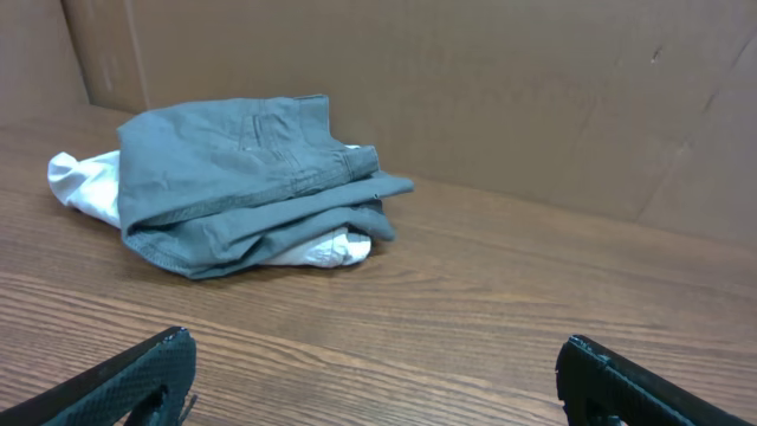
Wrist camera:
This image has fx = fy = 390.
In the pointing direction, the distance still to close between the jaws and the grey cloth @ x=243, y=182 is two hundred seventy millimetres.
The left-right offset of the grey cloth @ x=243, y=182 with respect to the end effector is one hundred thirty millimetres left.
